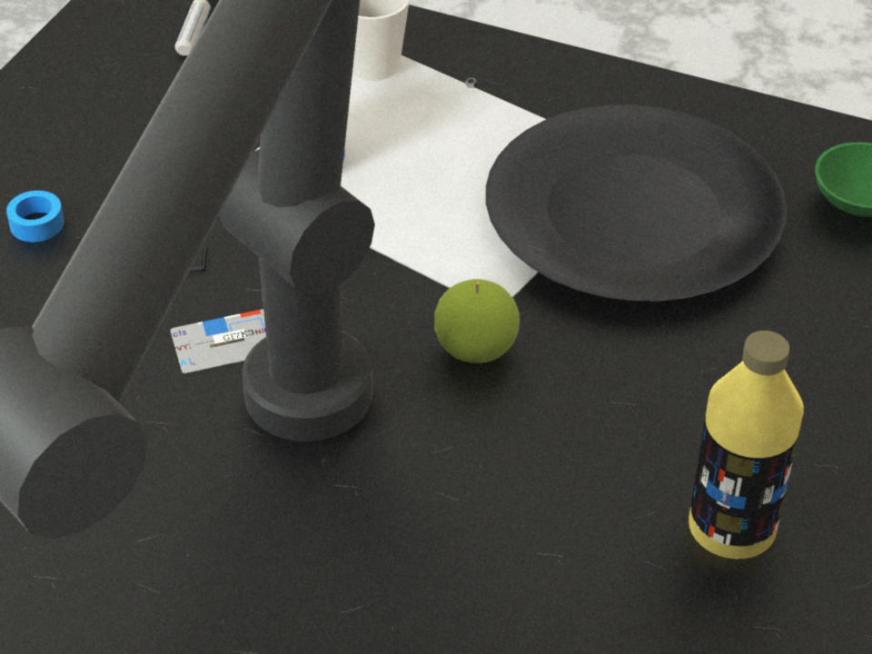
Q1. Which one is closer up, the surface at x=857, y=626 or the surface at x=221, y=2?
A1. The surface at x=221, y=2

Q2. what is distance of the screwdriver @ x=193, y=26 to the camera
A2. 1.7m

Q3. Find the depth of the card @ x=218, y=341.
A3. 1.5m

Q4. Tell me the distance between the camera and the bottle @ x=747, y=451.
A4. 1.2m

